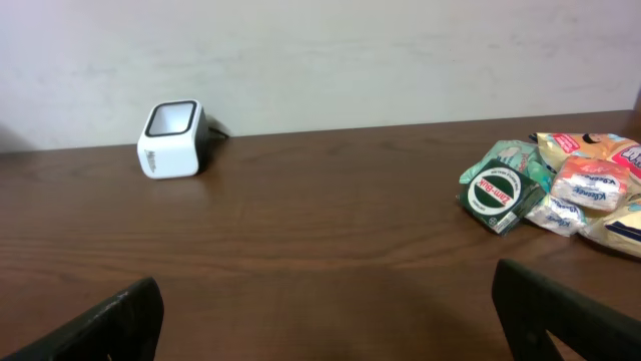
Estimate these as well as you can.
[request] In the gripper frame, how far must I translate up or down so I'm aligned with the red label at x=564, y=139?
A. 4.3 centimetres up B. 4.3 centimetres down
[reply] B
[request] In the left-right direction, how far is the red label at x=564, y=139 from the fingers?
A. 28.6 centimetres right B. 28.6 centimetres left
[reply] A
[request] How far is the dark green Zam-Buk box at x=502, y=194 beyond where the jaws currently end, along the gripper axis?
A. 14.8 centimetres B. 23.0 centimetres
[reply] B
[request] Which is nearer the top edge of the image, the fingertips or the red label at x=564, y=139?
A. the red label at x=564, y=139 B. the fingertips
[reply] A
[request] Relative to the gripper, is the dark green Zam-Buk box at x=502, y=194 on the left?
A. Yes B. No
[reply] B
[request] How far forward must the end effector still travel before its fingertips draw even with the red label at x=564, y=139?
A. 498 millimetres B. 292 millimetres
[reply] B
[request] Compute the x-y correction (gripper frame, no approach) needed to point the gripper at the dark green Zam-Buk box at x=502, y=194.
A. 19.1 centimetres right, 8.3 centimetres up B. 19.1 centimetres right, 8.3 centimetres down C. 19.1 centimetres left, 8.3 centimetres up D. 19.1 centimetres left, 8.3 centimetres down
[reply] B
